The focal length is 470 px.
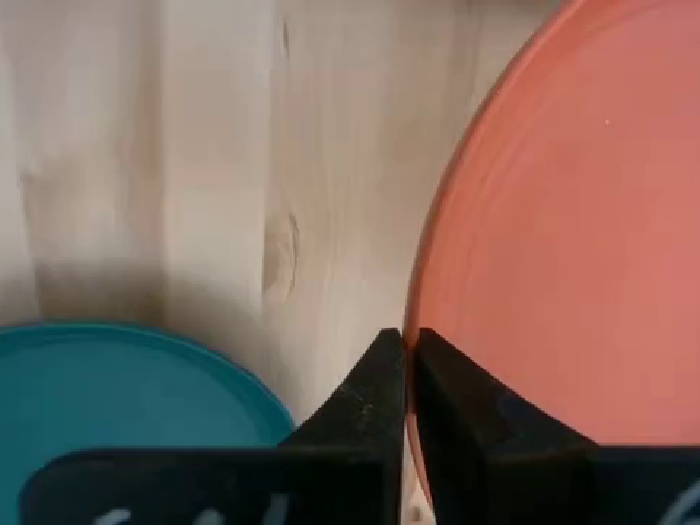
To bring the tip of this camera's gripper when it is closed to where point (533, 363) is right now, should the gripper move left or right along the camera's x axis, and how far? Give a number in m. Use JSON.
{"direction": "right", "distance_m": 0.039}

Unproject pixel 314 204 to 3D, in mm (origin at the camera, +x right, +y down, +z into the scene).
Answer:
(-16, -26, 215)

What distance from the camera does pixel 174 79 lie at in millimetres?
182

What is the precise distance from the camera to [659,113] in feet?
0.413

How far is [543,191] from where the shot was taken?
0.124m

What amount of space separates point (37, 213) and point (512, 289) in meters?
0.178

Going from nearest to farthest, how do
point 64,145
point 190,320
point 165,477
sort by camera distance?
point 165,477
point 64,145
point 190,320

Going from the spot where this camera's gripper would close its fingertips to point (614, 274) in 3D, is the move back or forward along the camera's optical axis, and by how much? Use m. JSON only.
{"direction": "forward", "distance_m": 0.028}

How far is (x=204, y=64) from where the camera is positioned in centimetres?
18.3

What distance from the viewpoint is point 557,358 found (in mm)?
139

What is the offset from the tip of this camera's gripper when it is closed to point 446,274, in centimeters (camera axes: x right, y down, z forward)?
(1.0, -1.6, 1.2)

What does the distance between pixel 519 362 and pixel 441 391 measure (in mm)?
68

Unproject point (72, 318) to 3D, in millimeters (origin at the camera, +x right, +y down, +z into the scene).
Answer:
(-118, 24, 205)

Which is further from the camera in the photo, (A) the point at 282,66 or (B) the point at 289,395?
(B) the point at 289,395

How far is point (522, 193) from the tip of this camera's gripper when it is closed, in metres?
0.050

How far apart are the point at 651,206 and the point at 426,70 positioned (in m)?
0.113

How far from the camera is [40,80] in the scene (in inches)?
6.76

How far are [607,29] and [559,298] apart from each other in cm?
7.1

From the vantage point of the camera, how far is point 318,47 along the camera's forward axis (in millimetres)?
191

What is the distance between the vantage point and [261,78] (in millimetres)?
190

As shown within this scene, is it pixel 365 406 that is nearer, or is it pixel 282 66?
pixel 365 406

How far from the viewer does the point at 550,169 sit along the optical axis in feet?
0.404

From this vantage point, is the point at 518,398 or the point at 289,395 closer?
the point at 518,398

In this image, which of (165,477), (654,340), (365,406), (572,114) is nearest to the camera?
(165,477)

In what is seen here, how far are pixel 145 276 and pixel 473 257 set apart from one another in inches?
5.77

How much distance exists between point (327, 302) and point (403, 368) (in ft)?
0.503

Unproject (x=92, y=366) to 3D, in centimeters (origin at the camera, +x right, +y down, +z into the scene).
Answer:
(-11.3, 4.6, 21.0)
